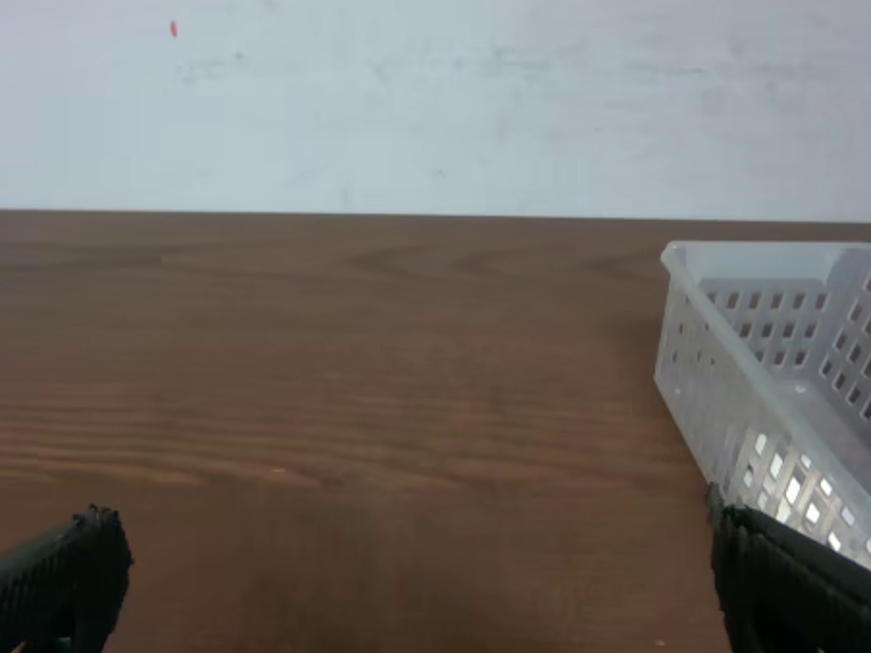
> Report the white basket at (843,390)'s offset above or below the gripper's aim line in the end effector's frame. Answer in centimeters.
It's 12.9 cm down in the gripper's frame.
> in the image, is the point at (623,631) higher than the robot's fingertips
No.
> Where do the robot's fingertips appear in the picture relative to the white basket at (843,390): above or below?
In the picture, the robot's fingertips are below the white basket at (843,390).
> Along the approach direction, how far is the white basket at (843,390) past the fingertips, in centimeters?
I'd say 24.6 cm.
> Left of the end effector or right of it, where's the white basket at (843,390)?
The answer is right.
